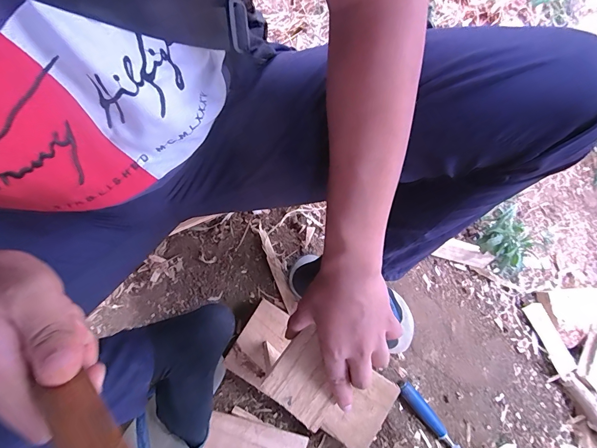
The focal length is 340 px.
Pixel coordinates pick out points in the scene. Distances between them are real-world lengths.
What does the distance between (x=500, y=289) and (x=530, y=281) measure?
96mm

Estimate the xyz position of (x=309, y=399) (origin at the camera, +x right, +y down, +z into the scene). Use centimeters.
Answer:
(1.2, 18.0, 34.9)

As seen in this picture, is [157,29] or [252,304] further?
[252,304]

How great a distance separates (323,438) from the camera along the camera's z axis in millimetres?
570

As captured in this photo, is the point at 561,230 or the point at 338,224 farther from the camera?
the point at 561,230

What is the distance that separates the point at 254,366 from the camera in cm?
53.4

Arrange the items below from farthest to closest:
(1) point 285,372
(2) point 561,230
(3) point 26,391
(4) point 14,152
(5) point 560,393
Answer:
(2) point 561,230 > (5) point 560,393 > (1) point 285,372 > (4) point 14,152 > (3) point 26,391

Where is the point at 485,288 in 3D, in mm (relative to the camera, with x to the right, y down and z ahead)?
(395, 135, 718)

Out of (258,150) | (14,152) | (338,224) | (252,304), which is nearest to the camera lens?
(14,152)

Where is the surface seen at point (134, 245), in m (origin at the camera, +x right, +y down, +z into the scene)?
(-0.186, 0.025, 0.386)

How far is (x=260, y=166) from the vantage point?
32.3 cm

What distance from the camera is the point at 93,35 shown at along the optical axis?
0.202 metres

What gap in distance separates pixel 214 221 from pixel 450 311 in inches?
19.46

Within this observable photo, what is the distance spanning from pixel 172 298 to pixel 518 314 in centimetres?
70.7

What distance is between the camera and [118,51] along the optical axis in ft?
0.706

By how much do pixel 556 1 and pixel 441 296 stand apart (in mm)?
759

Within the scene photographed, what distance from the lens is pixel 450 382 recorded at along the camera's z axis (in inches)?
25.21

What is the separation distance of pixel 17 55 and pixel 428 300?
670mm

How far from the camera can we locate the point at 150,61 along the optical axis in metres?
0.233

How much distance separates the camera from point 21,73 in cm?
19.3

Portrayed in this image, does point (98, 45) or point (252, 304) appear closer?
point (98, 45)

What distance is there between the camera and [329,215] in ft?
0.965

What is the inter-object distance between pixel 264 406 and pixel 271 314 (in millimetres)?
158
